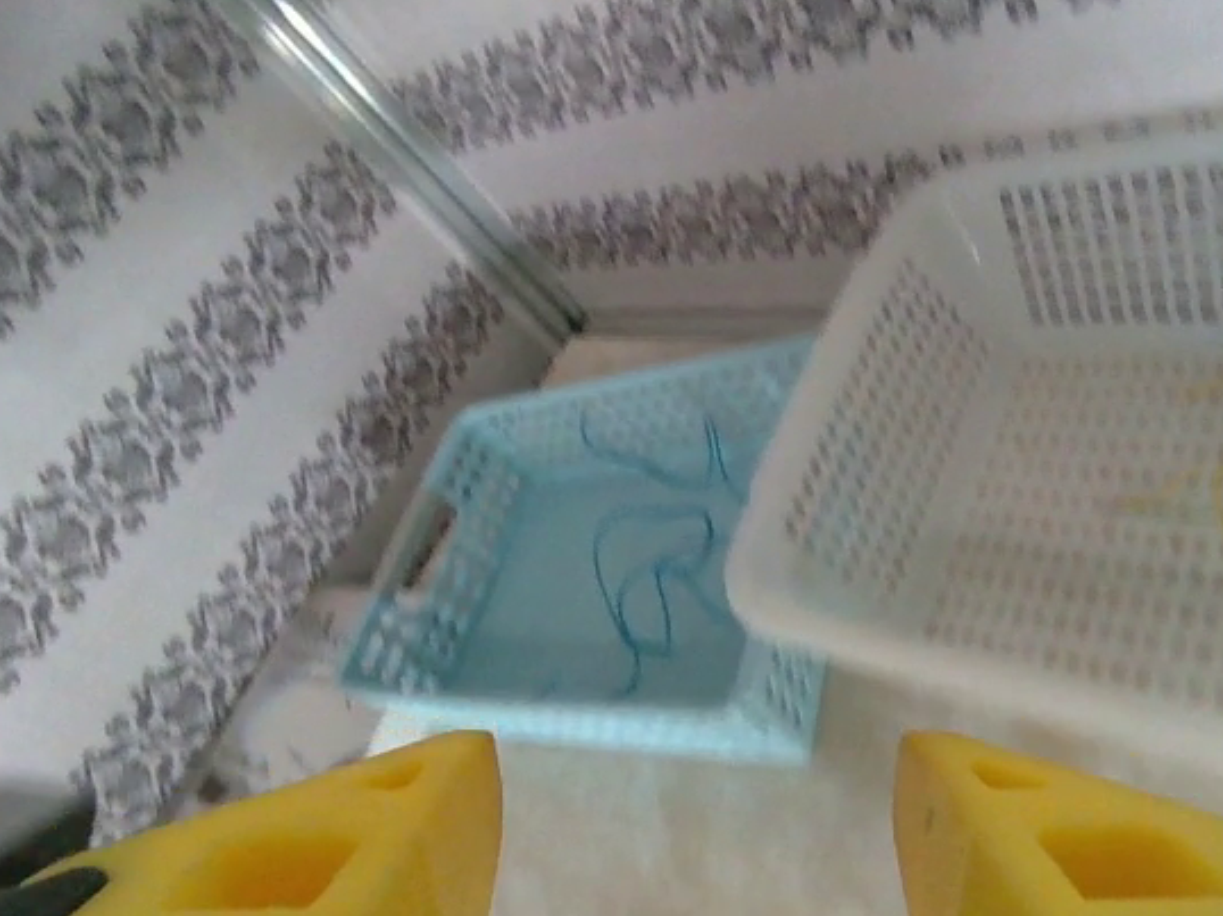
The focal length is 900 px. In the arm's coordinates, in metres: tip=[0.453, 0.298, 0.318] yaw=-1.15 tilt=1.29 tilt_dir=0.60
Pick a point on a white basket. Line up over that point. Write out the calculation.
White basket: pixel (978, 521)
Spot straight below the gripper: below the picture
Offset right in the picture ~ -0.013 m
Offset up in the picture ~ 0.242 m
Picture right, in the arm's axes = (cos(yaw), sin(yaw)) = (cos(-1.15), sin(-1.15)) = (0.408, -0.913)
Picture up, in the arm's axes = (-sin(yaw), cos(yaw)) = (0.913, 0.408)
Move = offset right * picture right + offset up * picture up = -0.013 * (0.408, -0.913) + 0.242 * (0.913, 0.408) = (0.216, 0.111) m
Target = tip + move = (0.453, 0.298) + (0.216, 0.111) = (0.669, 0.409) m
Length of the move = sqrt(0.216**2 + 0.111**2) = 0.243 m
Lined up before the move (within 0.02 m)? 0.243 >= 0.02, so no
